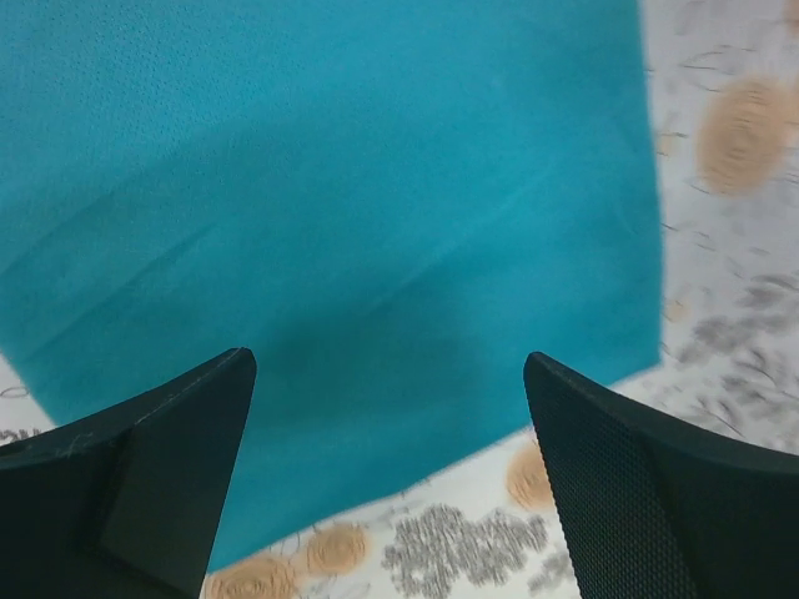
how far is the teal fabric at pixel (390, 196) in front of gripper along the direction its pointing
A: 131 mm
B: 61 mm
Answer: B: 61 mm
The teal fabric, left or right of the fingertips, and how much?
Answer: 1 mm right
